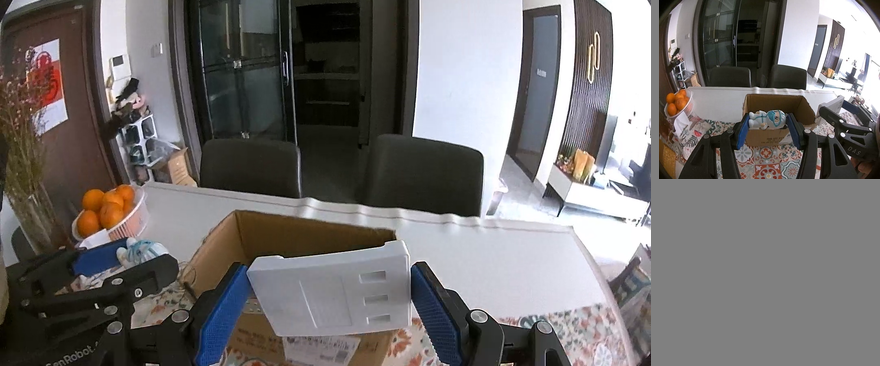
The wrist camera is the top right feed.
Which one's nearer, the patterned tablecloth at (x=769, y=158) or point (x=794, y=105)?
patterned tablecloth at (x=769, y=158)
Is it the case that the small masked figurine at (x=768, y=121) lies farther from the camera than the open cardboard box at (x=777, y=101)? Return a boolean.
false
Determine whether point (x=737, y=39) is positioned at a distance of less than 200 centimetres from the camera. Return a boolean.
false
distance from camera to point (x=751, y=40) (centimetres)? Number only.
267.1
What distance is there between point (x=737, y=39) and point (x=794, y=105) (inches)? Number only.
130.1
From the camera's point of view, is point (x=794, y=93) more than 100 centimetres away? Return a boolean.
false
